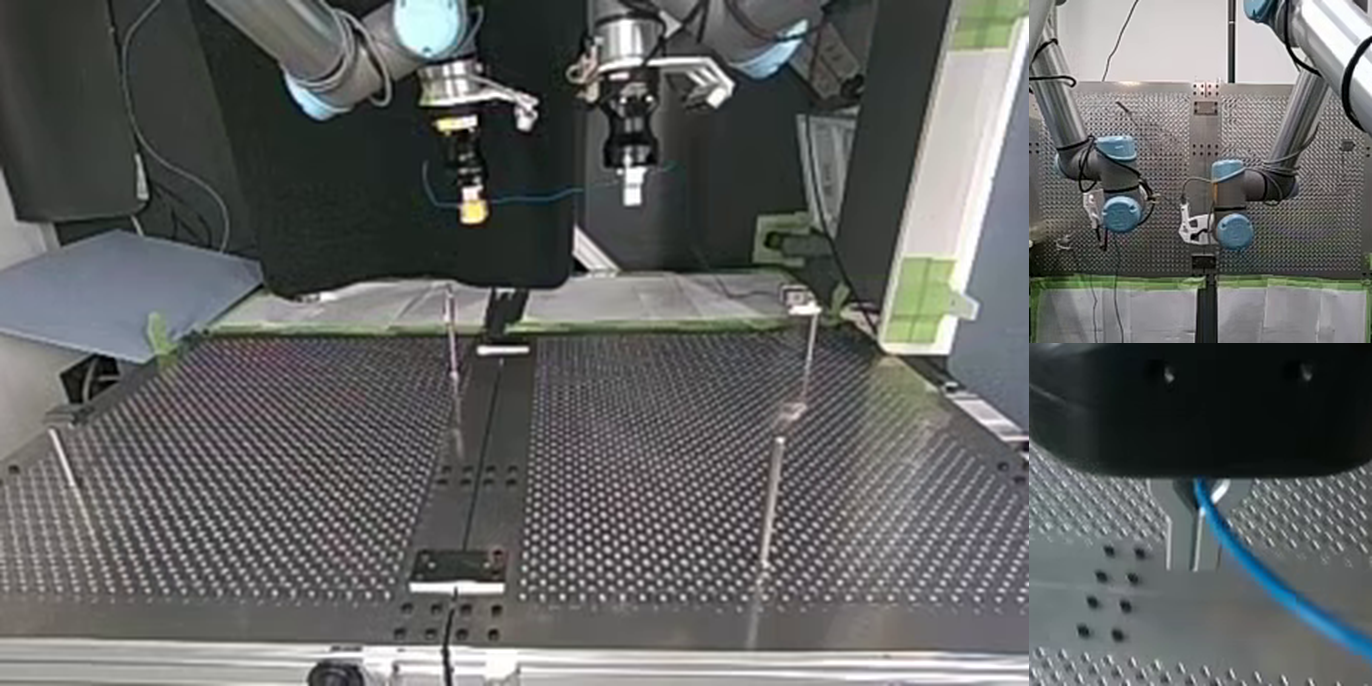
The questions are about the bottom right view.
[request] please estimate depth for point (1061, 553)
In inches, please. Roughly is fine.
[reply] Approx. 23 inches
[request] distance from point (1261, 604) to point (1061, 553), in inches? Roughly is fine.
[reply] Approx. 8 inches
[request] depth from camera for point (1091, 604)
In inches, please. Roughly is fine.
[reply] Approx. 21 inches
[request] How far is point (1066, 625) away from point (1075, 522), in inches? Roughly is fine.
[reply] Approx. 5 inches
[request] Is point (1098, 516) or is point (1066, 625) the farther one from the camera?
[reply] Point (1098, 516)
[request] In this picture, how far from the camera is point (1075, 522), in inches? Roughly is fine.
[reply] Approx. 24 inches
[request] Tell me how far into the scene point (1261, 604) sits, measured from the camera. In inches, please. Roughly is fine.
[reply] Approx. 21 inches
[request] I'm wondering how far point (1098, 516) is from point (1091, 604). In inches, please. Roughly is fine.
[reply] Approx. 4 inches
